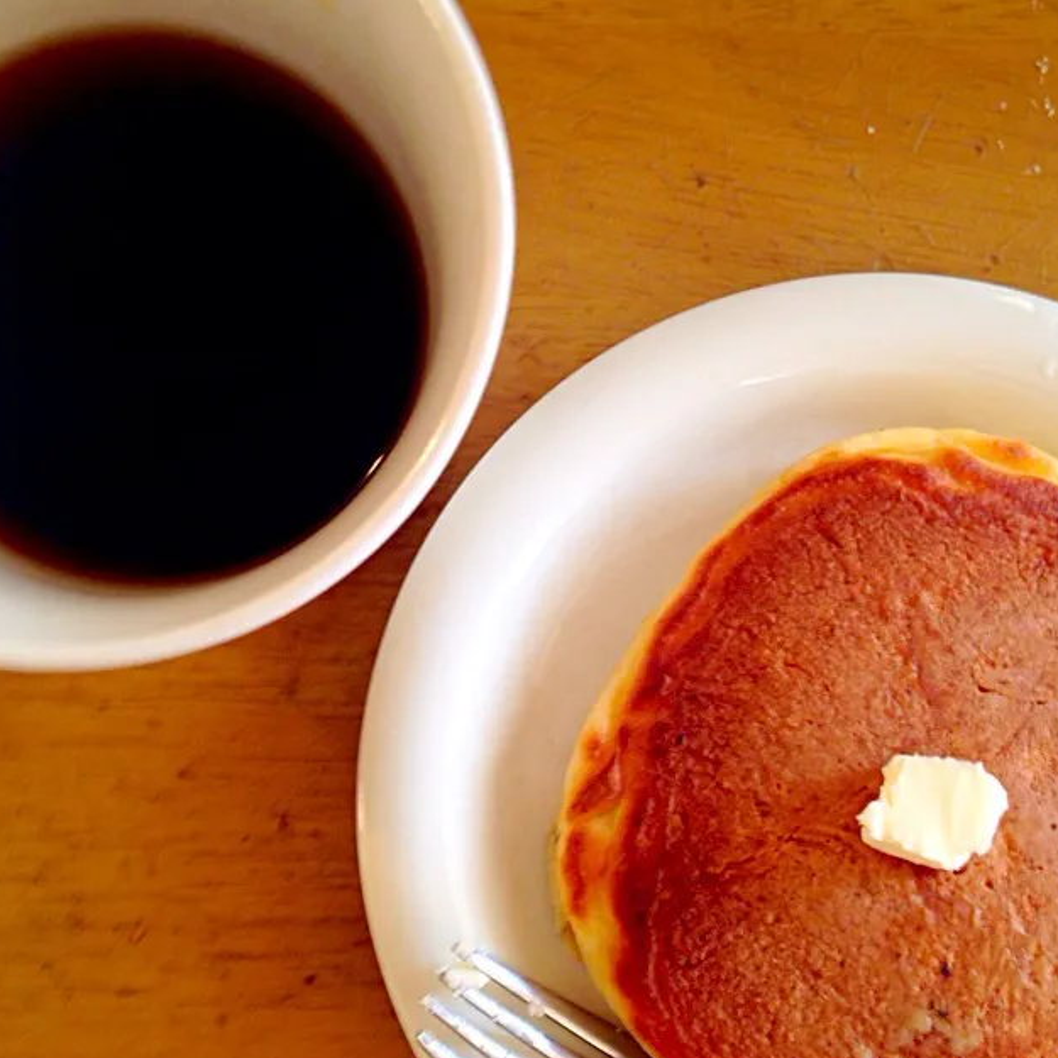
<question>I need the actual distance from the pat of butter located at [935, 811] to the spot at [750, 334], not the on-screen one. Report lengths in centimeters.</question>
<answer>About 9.0 cm.</answer>
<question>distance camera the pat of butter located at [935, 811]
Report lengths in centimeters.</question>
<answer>Somewhere near 31.7 cm.</answer>
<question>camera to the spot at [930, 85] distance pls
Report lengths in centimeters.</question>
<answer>It's 36.5 cm away.</answer>
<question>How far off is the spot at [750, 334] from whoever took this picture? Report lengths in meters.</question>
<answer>I'd say 0.346 m.</answer>
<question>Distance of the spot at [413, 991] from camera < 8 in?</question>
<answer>No.</answer>
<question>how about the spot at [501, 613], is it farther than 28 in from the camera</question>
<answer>No.</answer>
